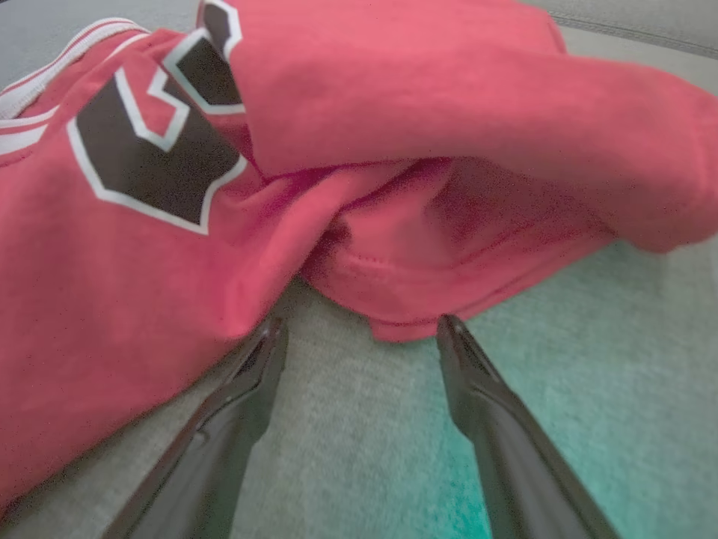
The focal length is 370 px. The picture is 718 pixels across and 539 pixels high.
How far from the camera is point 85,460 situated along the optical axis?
104 millimetres

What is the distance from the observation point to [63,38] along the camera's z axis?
0.261 m

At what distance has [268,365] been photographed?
0.291 feet

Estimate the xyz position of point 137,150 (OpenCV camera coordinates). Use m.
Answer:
(-0.053, -0.028, 0.089)

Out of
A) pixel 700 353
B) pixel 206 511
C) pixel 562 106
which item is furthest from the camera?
pixel 700 353

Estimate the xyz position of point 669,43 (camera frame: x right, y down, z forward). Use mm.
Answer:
(325, -237, 391)

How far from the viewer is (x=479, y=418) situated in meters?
0.074

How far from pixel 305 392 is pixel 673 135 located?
0.401ft

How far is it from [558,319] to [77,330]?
5.49 inches

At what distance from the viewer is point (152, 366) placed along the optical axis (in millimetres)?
99

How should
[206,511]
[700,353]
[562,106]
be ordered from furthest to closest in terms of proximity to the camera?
1. [700,353]
2. [562,106]
3. [206,511]

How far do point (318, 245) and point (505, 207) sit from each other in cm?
6.3

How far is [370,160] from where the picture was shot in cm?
10.1

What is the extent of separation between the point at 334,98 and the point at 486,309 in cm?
7.9

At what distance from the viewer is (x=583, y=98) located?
0.299ft

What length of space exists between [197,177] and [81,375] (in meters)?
0.060

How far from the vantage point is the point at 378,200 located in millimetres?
107

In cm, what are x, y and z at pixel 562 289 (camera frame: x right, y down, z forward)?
(7.0, 0.7, 12.6)

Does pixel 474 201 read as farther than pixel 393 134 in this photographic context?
Yes

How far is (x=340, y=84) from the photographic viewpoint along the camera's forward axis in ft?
0.306

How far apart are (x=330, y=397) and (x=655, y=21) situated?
532 millimetres

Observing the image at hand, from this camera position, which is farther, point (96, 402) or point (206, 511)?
point (96, 402)
